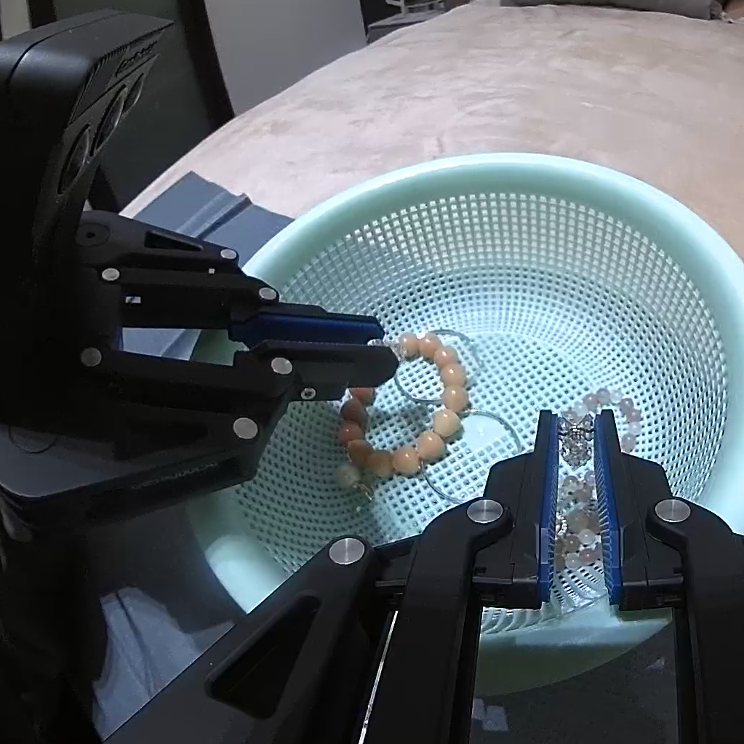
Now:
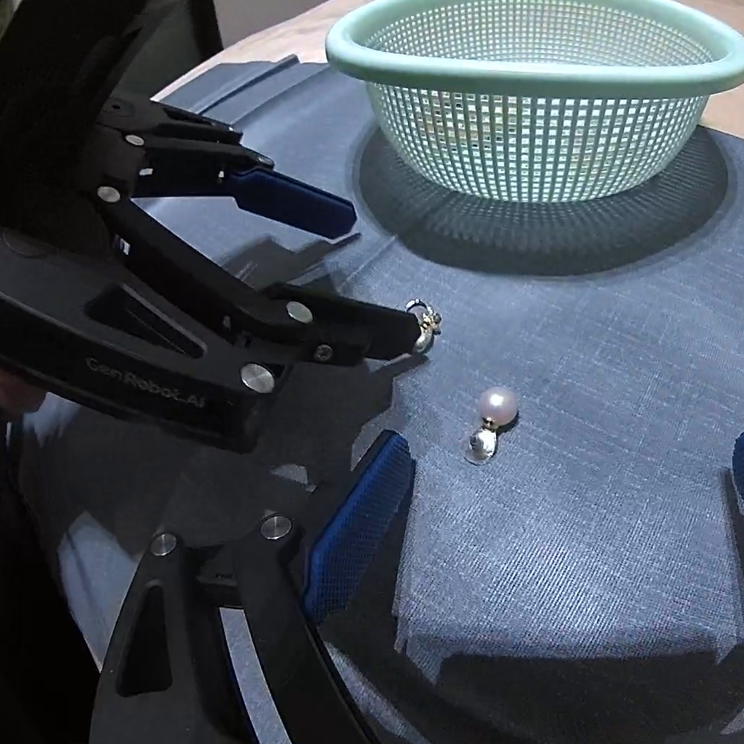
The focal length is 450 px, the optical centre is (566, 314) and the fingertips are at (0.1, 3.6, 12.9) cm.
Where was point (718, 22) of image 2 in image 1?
[735, 265]
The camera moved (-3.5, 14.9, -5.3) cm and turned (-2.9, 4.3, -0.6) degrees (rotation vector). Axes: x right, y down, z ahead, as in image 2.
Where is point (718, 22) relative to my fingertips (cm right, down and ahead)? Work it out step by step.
Same point in image 1: (735, 265)
Lens distortion: too large to triangulate
Depth ≈ 20.8 cm
Right of the camera ≈ 8.7 cm
Down from the camera ≈ -16.8 cm
Offset = (right, down, depth) - fingertips = (8.7, -16.8, 20.8) - (0.1, 3.6, 12.9) = (8.6, -20.4, 7.9) cm
Is that point where the fingertips would close? no
